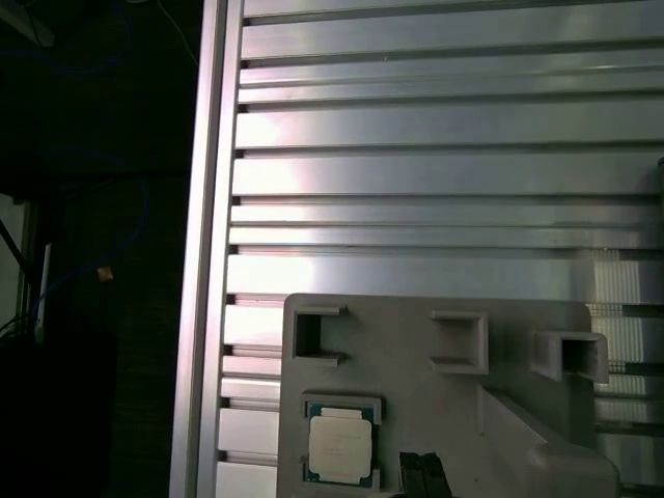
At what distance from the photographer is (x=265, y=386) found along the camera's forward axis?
0.313 meters

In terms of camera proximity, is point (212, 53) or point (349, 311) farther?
point (212, 53)

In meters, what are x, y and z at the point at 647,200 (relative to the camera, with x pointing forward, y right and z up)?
(0.293, 0.227, 0.039)

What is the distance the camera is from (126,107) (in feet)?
4.139

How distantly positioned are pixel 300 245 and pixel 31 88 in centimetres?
148.4

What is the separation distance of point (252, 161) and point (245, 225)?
5.3 cm

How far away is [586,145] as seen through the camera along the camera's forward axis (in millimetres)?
302

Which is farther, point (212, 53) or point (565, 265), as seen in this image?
point (212, 53)

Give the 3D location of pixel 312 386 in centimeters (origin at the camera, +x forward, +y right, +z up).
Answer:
(30.1, -1.5, -9.7)

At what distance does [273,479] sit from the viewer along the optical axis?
0.303 metres

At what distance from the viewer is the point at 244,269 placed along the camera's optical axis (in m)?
0.324

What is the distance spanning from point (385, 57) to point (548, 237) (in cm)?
18.7

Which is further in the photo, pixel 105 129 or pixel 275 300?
pixel 105 129

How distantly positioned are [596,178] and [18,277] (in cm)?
138.0

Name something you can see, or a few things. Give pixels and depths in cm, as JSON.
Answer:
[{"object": "cpu", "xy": [341, 452], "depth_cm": 28.1}]

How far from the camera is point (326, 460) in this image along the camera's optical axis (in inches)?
11.09

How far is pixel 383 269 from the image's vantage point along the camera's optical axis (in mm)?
309

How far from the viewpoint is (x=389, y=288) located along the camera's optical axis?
0.307 metres
